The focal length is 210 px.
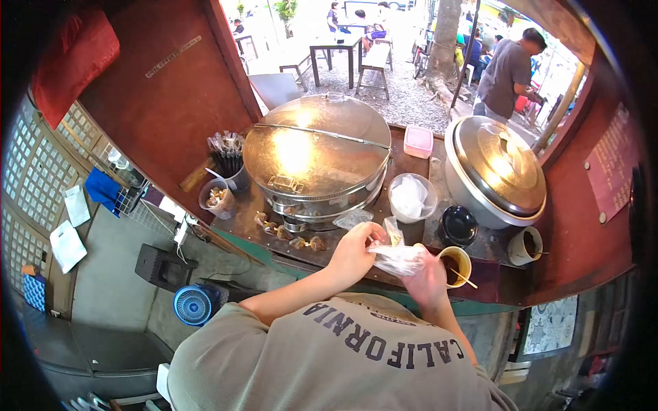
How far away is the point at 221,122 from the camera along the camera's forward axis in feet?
2.055

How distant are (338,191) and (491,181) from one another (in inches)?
16.22

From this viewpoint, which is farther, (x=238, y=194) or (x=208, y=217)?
(x=238, y=194)

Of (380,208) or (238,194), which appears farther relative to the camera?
(238,194)

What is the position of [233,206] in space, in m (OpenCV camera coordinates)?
(-0.323, -0.032, 0.679)

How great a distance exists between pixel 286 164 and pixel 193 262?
1.318 m

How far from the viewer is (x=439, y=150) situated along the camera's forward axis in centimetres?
71.2

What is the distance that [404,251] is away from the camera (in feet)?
1.203

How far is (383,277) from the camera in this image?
21.72 inches

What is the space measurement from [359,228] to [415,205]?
0.314 m

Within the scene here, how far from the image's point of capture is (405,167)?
27.84 inches

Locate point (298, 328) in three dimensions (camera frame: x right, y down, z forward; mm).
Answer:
(-33, 129, 216)

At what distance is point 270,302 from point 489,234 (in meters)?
0.678

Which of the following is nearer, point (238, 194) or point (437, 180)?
point (437, 180)

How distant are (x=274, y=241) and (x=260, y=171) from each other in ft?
0.762

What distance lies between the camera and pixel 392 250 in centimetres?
37.3

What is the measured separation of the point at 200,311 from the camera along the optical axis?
855mm

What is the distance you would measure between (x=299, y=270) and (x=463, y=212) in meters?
0.524

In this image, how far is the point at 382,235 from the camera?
0.385 m

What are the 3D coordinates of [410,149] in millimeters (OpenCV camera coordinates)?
(300, -240, 691)

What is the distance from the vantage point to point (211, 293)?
3.298 ft
